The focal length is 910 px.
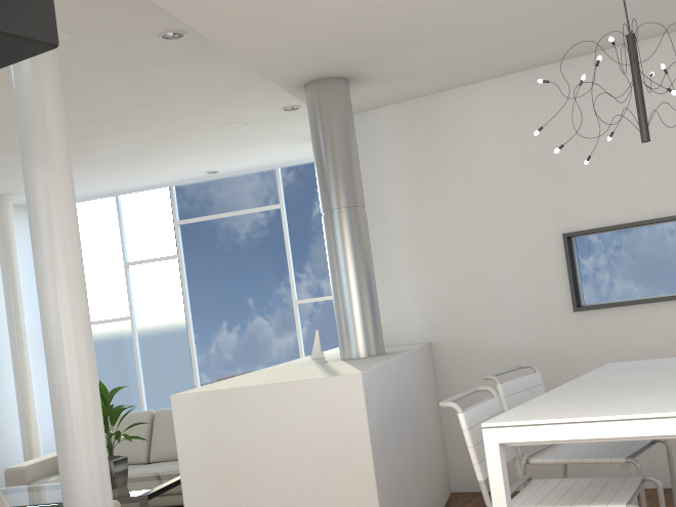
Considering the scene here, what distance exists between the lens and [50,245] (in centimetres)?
278

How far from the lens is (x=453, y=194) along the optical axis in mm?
4985

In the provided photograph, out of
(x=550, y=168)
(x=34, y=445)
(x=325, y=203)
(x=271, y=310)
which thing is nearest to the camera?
(x=325, y=203)

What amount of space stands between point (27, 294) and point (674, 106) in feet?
19.2

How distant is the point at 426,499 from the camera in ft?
13.8

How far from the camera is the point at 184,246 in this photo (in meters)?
8.22

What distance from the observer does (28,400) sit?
291 inches

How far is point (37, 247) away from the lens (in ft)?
9.16

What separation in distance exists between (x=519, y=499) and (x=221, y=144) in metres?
4.50

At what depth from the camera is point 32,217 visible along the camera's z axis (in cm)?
280

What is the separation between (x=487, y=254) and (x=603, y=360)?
82 cm

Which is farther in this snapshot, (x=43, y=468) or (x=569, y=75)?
(x=43, y=468)

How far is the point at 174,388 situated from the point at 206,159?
7.43ft

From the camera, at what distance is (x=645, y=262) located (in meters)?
4.57

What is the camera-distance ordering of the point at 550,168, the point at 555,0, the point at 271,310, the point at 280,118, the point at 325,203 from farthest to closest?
the point at 271,310 → the point at 280,118 → the point at 550,168 → the point at 325,203 → the point at 555,0

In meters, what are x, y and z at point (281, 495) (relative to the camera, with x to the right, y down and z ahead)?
(-0.21, 0.89, 3.32)

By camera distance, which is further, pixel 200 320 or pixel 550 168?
pixel 200 320

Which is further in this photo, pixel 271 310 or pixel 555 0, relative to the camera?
pixel 271 310

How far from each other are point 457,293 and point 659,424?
283cm

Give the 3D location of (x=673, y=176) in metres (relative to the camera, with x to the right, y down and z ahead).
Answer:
(1.63, -0.37, 4.41)

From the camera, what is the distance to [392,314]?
17.0ft

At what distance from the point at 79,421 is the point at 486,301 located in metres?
2.68

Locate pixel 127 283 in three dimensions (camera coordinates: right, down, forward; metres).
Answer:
(-1.92, 0.27, 8.31)
